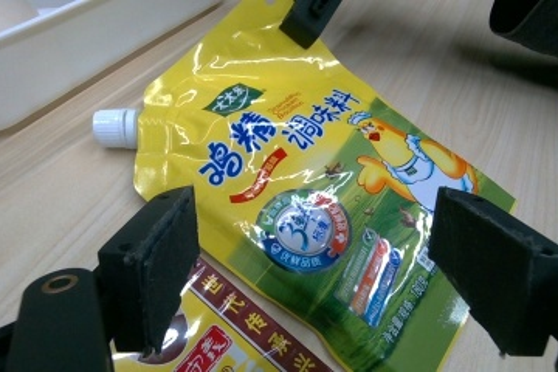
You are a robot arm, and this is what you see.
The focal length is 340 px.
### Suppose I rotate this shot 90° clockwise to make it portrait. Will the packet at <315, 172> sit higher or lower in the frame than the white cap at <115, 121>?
Lower.

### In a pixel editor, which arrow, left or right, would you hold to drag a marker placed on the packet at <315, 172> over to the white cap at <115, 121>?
Left.

